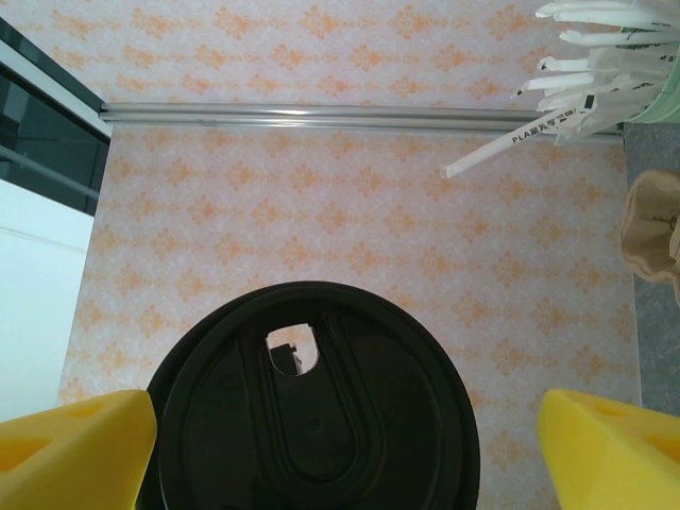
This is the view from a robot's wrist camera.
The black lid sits 9 cm from the camera.
